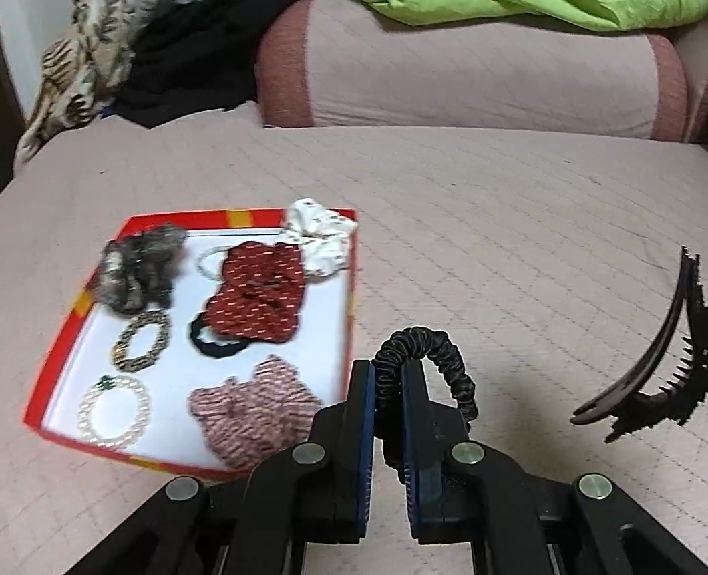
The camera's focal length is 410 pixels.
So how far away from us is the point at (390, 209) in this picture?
about 450 mm

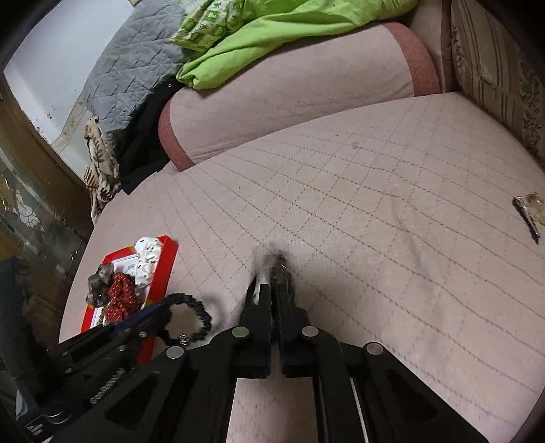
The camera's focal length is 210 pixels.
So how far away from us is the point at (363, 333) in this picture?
about 153 mm

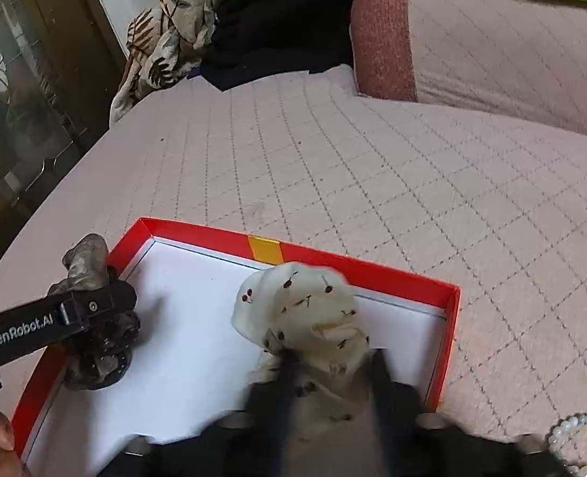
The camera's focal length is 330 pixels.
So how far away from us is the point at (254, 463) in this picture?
about 66 mm

